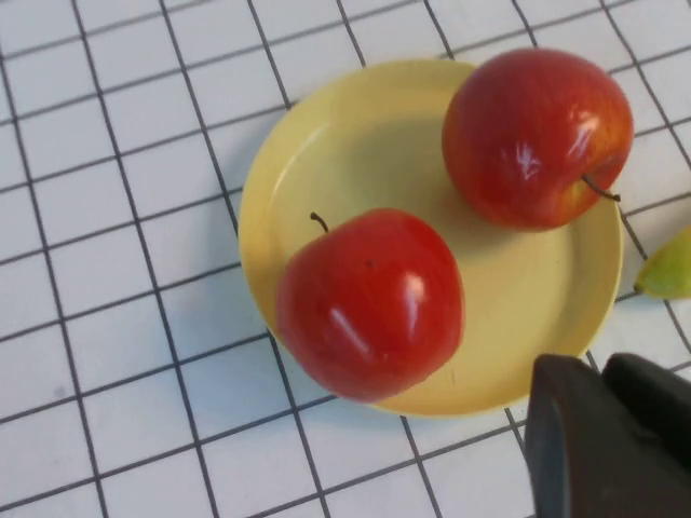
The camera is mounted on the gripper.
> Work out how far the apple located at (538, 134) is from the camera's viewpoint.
26.3 cm
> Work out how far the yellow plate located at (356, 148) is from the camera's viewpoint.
34.2 cm
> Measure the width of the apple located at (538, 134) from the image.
7.8 cm
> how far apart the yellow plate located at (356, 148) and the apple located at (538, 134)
10.6 cm
